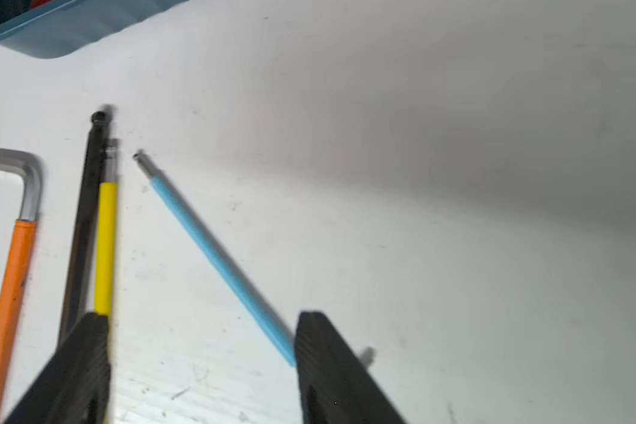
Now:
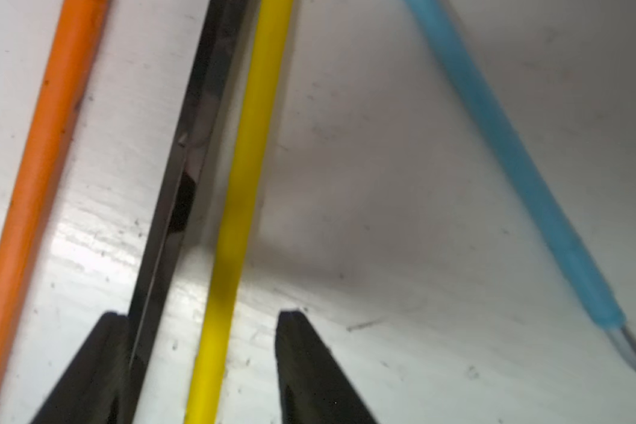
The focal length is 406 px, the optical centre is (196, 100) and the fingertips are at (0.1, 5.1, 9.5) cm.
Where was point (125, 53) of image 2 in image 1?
[45, 251]
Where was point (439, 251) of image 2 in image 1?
[209, 337]
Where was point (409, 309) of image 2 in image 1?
[201, 379]
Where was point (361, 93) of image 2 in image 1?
[155, 251]
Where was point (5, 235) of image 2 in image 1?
out of view
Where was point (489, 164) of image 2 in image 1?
[222, 279]
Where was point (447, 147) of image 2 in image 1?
[201, 273]
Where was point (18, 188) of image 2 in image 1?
out of view
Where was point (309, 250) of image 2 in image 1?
[144, 350]
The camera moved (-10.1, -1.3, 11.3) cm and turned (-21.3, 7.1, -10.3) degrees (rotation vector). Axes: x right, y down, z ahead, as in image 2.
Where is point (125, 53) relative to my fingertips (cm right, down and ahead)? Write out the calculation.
Match in image 1: (45, 251)
Lens distortion: small
Corrected for the turn = (45, 251) rotated by (21.3, -7.1, 10.3) degrees = (-17, 65)
Parallax in x = -17 − 125 = -142 px
Pixels from centre = -17 − 196 = -213 px
Depth = (focal length × move right − pixels from centre × move ahead) / parallax = (406 × (-10.1) − (-213) × 11.3) / (-142) = (-4100.6 − (-2406.9)) / (-142) = -1693.7 / (-142) = 11.9 cm
Right of the camera = (x − centre x) × depth / focal length = (125 − 196) × 11.9 / 406 = -2.1 cm
Down from the camera = (y − centre y) × depth / focal length = (53 − 100) × 11.9 / 406 = -1.4 cm
From the fingertips = (right, down, depth) − fingertips = (-2.1, -1.4, 11.9) − (0.1, 5.1, 9.5) = (-2.2, -6.5, 2.4) cm
Between the fingers? no
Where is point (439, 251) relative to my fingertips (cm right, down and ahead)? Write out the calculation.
Match in image 1: (209, 337)
Lens distortion: small
Corrected for the turn = (209, 337) rotated by (21.3, -7.1, 10.3) degrees = (135, 160)
Parallax in x = 135 − 439 = -304 px
Pixels from centre = 135 − 196 = -61 px
Depth = (focal length × move right − pixels from centre × move ahead) / parallax = (406 × (-10.1) − (-61) × 11.3) / (-304) = (-4100.6 − (-689.3)) / (-304) = -3411.3 / (-304) = 11.2 cm
Right of the camera ≈ 6.7 cm
Down from the camera ≈ 3.9 cm
From the fingertips = (right, down, depth) − fingertips = (6.7, 3.9, 11.2) − (0.1, 5.1, 9.5) = (6.6, -1.2, 1.7) cm
Between the fingers? no
